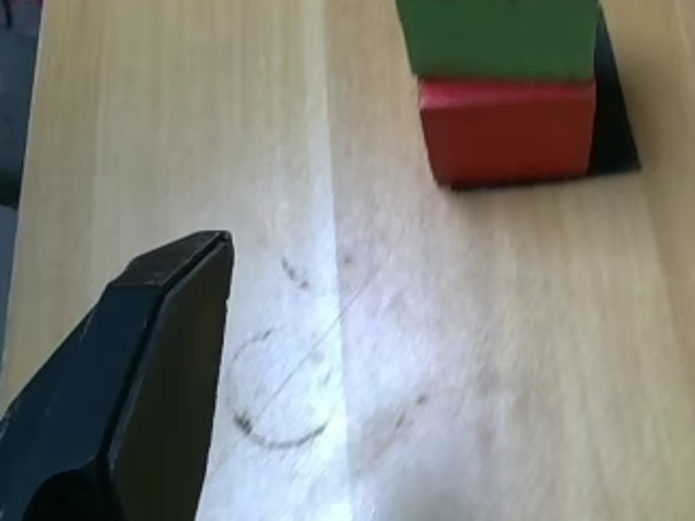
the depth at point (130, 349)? 3.7in
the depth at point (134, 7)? 10.7in
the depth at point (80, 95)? 10.3in
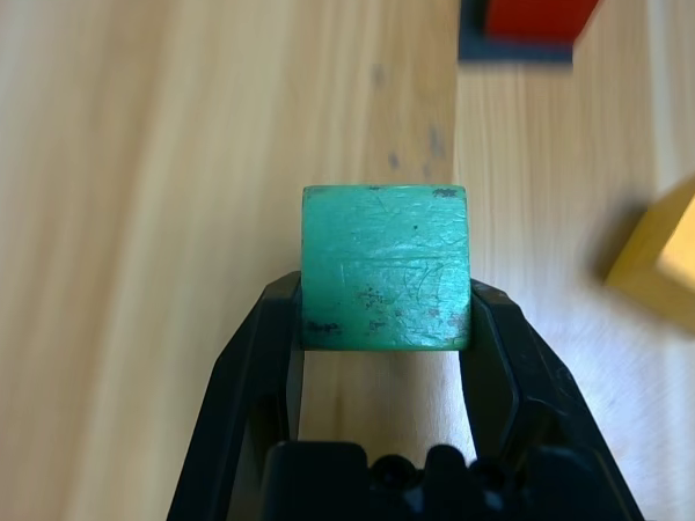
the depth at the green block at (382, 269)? 4.1in
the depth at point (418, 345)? 4.1in
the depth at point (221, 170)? 7.8in
